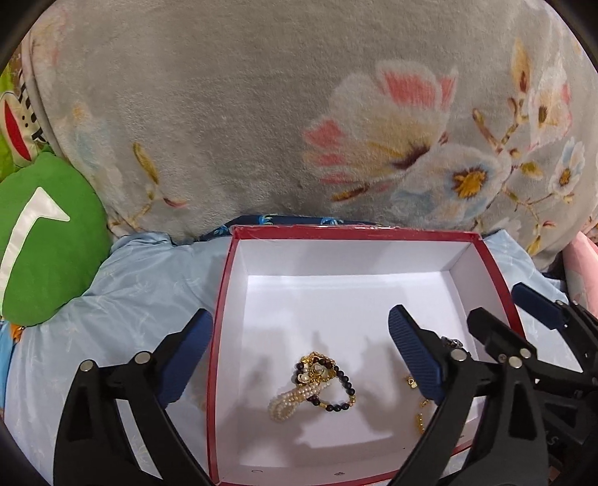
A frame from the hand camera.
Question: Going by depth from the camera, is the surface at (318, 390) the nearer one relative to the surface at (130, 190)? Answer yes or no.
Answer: Yes.

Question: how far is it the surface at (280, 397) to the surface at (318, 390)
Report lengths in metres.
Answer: 0.040 meters.

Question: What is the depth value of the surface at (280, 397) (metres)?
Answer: 0.199 meters.

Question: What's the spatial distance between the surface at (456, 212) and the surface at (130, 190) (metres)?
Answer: 0.544 meters.

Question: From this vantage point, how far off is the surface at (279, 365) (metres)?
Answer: 0.226 meters.

